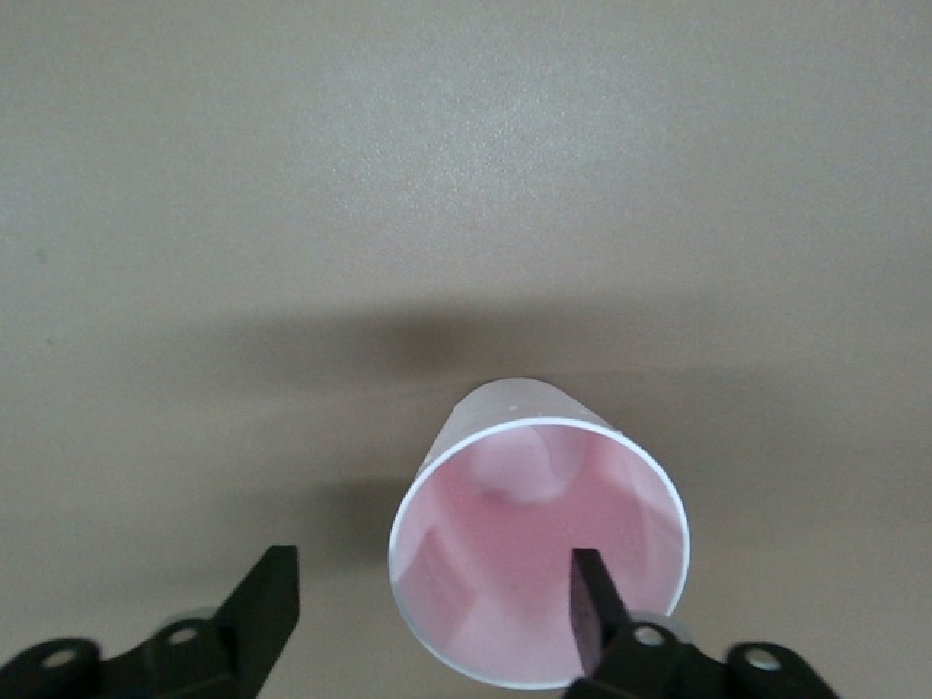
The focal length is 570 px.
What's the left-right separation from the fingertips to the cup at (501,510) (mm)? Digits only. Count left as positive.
-22
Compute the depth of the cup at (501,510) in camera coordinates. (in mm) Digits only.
216
